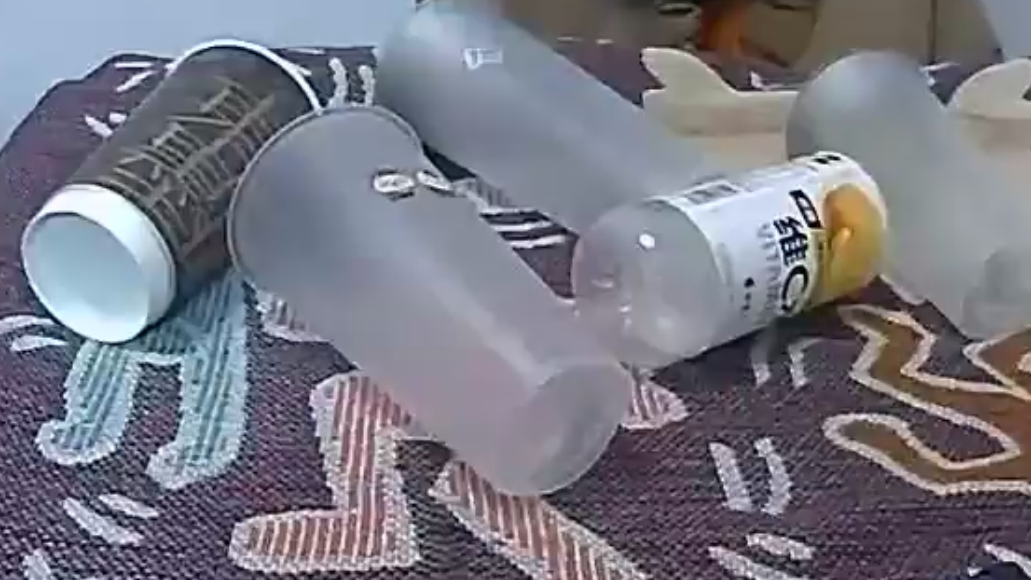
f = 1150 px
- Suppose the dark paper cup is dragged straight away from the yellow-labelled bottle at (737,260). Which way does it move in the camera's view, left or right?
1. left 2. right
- 1.
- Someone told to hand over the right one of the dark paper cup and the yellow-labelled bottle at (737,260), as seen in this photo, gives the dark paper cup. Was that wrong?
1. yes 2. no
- 1.
